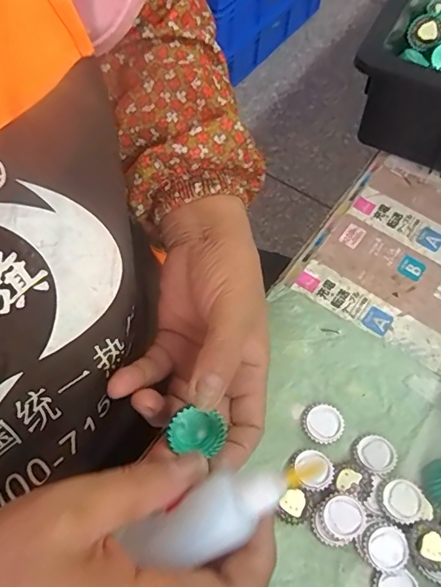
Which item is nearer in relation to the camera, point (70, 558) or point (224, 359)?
point (70, 558)

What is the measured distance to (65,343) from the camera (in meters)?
0.276

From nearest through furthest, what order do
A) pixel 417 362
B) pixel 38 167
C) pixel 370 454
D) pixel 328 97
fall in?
1. pixel 38 167
2. pixel 370 454
3. pixel 417 362
4. pixel 328 97

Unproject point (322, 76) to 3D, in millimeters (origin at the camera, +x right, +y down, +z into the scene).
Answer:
(366, -774, 1727)

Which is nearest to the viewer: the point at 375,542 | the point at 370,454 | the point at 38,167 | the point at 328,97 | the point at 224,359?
the point at 38,167

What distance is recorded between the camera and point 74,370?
0.282 m

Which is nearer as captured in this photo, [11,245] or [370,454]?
[11,245]

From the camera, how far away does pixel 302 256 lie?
396mm

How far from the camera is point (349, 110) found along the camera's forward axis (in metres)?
1.606

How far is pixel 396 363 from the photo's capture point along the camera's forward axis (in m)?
0.345

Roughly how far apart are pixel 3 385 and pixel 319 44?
6.123 feet

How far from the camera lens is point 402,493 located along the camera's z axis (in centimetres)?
29.1

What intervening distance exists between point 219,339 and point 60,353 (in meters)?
0.102

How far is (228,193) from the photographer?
0.313m

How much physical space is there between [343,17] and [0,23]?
6.726 feet

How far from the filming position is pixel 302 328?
357mm

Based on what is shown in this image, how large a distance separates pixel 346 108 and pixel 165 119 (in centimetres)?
147.3

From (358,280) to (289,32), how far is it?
1.685 meters

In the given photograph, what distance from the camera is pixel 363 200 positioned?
42.1cm

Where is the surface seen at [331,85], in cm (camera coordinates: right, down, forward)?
(39.1, -73.1, 170.4)

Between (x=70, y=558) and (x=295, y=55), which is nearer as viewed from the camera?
(x=70, y=558)

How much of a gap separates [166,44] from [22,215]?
193 mm

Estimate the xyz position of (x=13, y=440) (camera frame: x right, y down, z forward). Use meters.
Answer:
(-0.130, 0.092, 0.281)
